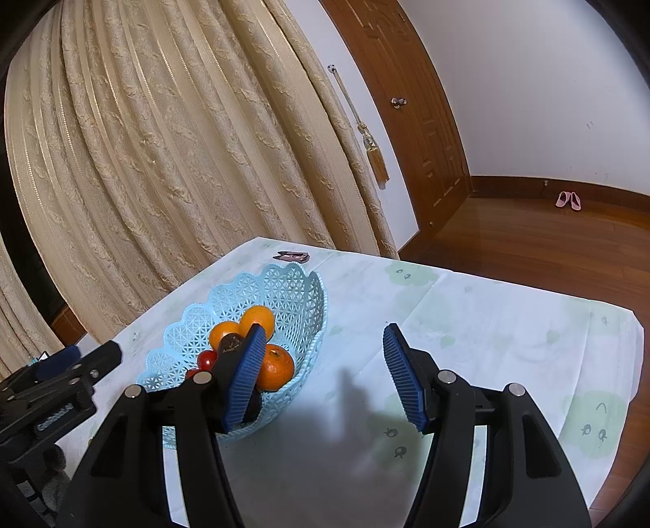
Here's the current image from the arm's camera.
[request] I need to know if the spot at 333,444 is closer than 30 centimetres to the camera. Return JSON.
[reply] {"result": true}
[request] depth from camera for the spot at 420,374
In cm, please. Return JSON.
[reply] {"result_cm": 7.7}
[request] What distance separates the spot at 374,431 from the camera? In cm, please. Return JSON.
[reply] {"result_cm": 12.9}
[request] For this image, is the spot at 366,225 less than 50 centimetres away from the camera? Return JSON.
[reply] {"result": false}
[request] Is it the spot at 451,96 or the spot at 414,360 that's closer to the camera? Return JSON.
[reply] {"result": "spot at 414,360"}
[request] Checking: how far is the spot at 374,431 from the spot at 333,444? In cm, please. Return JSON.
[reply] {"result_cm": 2.8}
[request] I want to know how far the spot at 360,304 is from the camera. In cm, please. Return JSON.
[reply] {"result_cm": 24.4}
